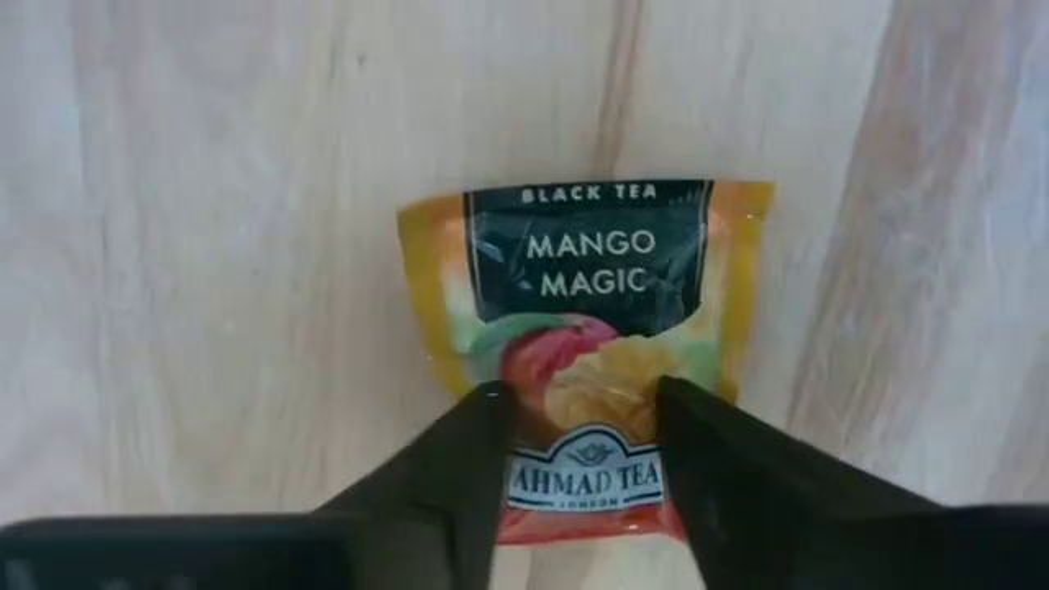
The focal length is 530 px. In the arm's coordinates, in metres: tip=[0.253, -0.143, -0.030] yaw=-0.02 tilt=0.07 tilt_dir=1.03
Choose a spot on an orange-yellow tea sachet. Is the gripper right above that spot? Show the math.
Orange-yellow tea sachet: pixel (592, 281)
Spot straight below the gripper: (577, 392)
Error right in the picture ≈ -0.002 m
Error up in the picture ≈ 0.030 m
Picture right, in the arm's axes = (cos(yaw), sin(yaw)) = (cos(-0.02), sin(-0.02)) = (1.000, -0.020)
Picture up, in the arm's axes = (-sin(yaw), cos(yaw)) = (0.020, 1.000)
Move = error right · picture right + error up · picture up = -0.002 · (1.000, -0.020) + 0.030 · (0.020, 1.000) = (-0.001, 0.030) m
Goal = tip + move = (0.253, -0.143) + (-0.001, 0.030) = (0.252, -0.113) m
Distance to move = √((-0.001)² + 0.030²) = 0.030 m
Lined up (within 0.02 m)? 0.030 ≥ 0.02, so no
